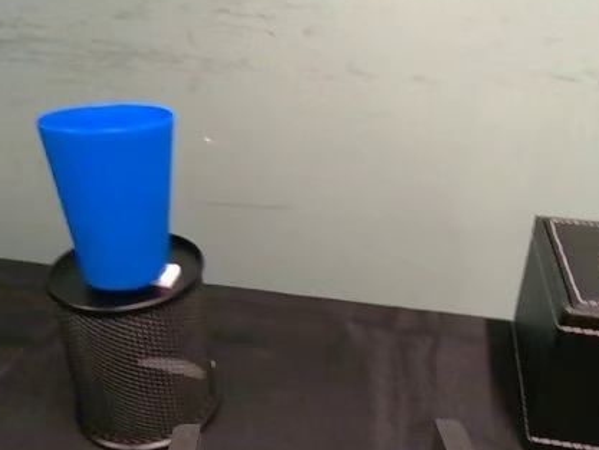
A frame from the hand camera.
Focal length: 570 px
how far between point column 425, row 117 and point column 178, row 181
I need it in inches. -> 13.4 inches or so.
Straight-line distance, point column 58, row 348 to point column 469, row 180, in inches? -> approx 20.4 inches
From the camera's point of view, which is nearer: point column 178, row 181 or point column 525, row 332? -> Point column 525, row 332, by the look of it.
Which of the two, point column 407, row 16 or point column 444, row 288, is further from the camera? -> Point column 444, row 288, it's more distant.
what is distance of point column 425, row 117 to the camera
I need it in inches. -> Approximately 27.2 inches.
